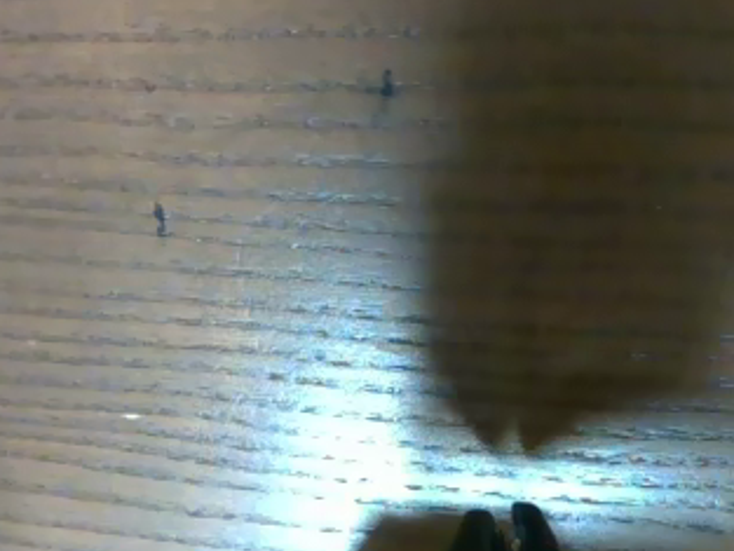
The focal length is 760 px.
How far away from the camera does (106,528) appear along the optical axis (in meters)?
0.130

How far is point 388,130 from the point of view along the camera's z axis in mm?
102

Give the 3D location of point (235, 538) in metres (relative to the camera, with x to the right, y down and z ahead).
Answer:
(-0.020, 0.042, 0.124)

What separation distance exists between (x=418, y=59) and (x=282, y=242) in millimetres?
32

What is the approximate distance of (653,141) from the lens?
93mm

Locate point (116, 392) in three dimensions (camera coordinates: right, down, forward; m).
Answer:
(-0.038, 0.018, 0.124)

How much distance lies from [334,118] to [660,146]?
0.043 meters

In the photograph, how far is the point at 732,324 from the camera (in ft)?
0.310

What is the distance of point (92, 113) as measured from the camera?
114 mm

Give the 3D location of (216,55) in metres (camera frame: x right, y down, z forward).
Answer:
(-0.020, -0.030, 0.107)

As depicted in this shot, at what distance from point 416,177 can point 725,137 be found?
0.132ft

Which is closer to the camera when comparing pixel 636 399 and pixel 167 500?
pixel 636 399

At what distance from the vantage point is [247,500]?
0.399 ft

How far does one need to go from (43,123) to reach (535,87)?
2.77 inches

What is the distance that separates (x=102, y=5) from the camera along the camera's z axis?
110 mm

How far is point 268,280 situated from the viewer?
0.112 meters

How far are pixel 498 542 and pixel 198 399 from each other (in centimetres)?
5.6

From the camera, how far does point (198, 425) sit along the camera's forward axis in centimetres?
12.1

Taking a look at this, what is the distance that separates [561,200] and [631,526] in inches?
1.90

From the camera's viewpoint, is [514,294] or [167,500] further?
[167,500]
